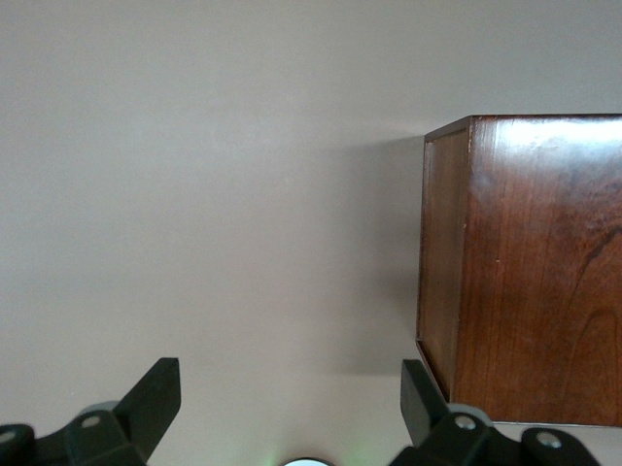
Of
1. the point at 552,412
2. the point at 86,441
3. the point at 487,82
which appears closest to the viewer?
the point at 86,441

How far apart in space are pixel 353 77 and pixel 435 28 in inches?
5.48

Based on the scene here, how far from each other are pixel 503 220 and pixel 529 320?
11.5 cm

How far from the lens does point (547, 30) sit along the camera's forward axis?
0.547 meters

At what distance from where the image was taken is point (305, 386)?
66.7cm

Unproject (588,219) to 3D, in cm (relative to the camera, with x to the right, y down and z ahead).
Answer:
(28.3, -1.8, 38.5)

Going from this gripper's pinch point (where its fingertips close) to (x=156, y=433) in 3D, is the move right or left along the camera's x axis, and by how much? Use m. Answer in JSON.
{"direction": "left", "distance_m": 0.044}

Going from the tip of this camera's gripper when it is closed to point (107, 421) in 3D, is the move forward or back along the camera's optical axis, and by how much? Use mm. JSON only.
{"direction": "back", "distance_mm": 56}

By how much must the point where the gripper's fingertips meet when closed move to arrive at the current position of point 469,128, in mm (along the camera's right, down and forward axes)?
(168, -172, 216)

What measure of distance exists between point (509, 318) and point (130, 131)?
0.610 m

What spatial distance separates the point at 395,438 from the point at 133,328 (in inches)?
20.00

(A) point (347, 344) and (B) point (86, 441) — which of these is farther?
(A) point (347, 344)

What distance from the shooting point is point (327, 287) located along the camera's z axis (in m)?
0.633

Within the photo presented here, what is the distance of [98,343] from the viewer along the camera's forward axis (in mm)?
678

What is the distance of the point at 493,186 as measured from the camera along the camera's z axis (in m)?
0.386

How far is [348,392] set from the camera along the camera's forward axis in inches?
26.11

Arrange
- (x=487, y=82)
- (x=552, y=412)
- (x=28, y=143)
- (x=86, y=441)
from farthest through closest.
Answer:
1. (x=28, y=143)
2. (x=487, y=82)
3. (x=552, y=412)
4. (x=86, y=441)

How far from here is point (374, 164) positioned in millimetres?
595

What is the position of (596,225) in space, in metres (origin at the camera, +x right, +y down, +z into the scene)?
(0.292, -0.012, 0.386)

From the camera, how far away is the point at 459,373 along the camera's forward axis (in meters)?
0.423

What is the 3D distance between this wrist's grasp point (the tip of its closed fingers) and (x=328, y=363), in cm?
51.8

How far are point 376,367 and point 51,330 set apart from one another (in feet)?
1.931

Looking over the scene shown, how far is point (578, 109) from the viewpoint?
56.2cm

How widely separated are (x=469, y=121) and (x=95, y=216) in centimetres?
59.6

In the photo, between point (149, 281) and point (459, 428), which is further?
point (149, 281)

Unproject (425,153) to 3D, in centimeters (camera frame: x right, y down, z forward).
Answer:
(17.2, -12.9, 58.1)

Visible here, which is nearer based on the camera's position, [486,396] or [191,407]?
[486,396]
